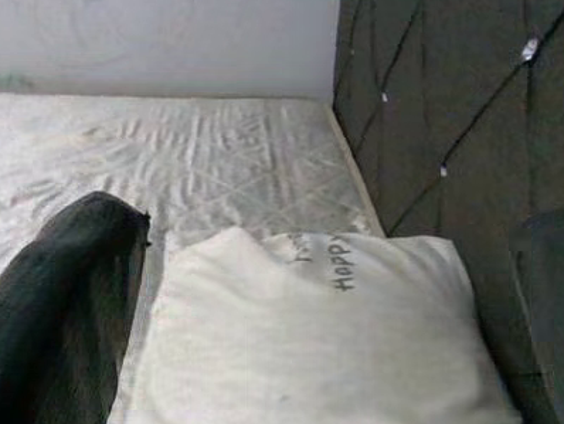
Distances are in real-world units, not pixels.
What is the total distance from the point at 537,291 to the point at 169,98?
122.2 cm

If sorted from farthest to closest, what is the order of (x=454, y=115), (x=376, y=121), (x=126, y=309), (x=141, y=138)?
(x=141, y=138) > (x=376, y=121) > (x=454, y=115) > (x=126, y=309)

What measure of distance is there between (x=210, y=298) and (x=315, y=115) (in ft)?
2.346

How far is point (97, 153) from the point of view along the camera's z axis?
1003 millimetres

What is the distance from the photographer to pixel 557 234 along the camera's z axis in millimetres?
89

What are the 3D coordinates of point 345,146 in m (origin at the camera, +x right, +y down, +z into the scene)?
(0.115, -0.118, 1.052)

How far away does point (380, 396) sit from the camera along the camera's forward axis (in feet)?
1.291

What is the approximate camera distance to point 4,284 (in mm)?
69

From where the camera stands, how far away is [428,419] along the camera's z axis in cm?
37.6

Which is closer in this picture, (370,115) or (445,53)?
(445,53)

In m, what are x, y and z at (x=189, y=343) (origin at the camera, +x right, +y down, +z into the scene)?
(-0.074, 0.106, 0.464)

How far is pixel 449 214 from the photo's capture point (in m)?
0.598

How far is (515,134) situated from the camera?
462mm

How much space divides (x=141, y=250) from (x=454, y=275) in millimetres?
482

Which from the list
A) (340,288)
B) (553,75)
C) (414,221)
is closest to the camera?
(553,75)

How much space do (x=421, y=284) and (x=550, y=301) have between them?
1.425ft

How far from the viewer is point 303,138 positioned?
3.532ft

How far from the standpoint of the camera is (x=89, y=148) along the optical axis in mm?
1017

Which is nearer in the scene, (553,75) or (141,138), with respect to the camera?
(553,75)

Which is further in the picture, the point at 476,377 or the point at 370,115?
the point at 370,115

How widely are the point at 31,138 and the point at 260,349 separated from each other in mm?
793

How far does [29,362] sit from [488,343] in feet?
1.678

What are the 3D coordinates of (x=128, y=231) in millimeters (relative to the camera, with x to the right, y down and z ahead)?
(-24, 3, 88)
